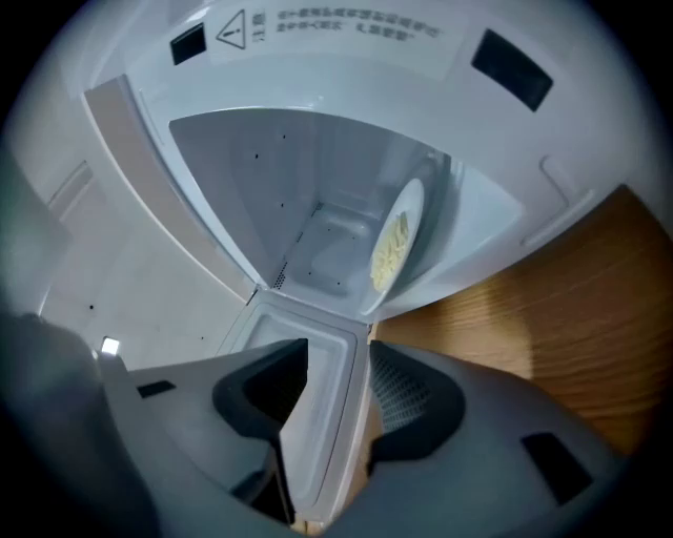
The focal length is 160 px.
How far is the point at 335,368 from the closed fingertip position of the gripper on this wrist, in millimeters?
179

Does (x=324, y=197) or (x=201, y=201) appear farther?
(x=324, y=197)

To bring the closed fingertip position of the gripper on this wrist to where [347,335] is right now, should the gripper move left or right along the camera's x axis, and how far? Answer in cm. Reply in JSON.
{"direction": "right", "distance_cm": 2.5}

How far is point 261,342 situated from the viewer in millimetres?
241

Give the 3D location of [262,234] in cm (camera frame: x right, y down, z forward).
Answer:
(-10.2, -4.3, 20.2)

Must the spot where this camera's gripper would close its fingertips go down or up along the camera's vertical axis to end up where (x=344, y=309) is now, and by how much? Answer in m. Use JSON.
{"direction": "down", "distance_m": 0.030}

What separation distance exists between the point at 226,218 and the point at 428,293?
0.629ft

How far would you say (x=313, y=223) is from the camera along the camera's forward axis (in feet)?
1.225

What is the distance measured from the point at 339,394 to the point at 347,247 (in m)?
0.297

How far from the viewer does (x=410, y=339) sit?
17.7cm

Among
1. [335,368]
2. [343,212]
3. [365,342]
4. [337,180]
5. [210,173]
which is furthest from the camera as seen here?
[343,212]

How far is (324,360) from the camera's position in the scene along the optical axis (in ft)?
0.804

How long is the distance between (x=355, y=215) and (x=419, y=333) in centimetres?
31.9

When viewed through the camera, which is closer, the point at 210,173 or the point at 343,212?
the point at 210,173

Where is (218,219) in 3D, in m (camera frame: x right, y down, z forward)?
(-0.104, -0.041, 0.117)

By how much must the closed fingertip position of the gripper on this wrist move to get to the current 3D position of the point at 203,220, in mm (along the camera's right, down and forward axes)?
(-125, -98, 19)

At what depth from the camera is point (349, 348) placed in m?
0.261

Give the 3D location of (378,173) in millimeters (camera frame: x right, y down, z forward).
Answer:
(88, -200, 308)

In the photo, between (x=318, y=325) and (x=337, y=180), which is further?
(x=337, y=180)

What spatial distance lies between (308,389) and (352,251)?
0.952 ft

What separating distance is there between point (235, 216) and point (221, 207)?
0.86 inches

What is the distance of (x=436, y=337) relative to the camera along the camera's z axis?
135mm

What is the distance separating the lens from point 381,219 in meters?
0.402

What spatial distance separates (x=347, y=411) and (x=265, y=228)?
29.7 cm

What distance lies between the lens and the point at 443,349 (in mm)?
121

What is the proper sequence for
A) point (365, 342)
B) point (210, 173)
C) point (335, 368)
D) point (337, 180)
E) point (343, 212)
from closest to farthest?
point (210, 173) < point (335, 368) < point (365, 342) < point (337, 180) < point (343, 212)

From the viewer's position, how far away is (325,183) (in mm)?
359
